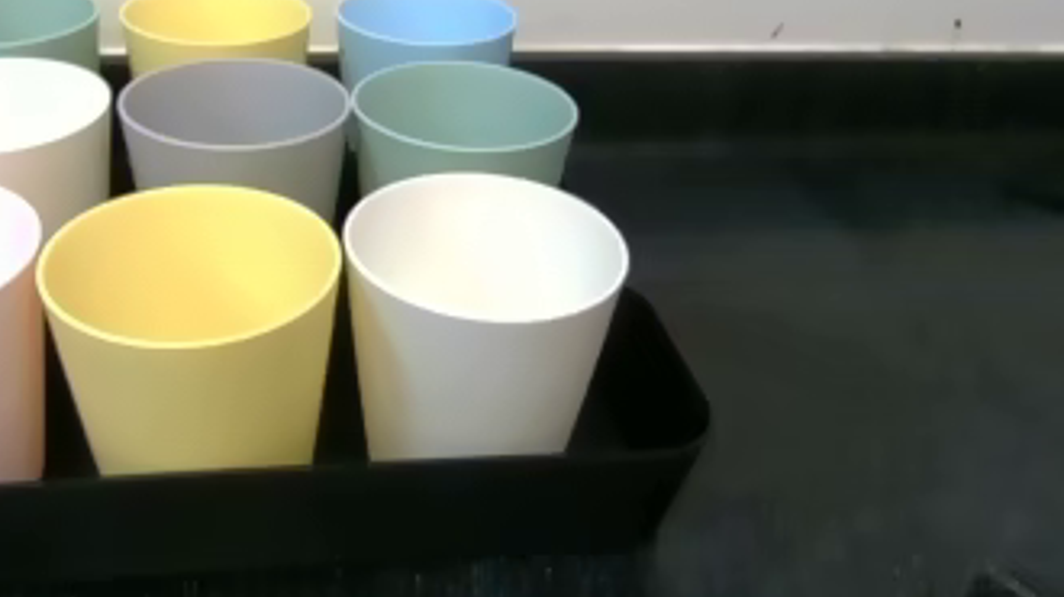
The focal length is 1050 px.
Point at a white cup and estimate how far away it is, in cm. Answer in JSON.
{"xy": [491, 263], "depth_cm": 30.9}
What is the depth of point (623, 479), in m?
0.28
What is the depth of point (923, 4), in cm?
52.2
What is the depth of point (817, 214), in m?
0.48
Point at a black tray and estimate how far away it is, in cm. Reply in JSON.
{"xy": [75, 527], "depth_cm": 26.2}
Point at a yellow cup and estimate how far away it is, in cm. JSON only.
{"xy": [188, 272], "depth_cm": 29.4}
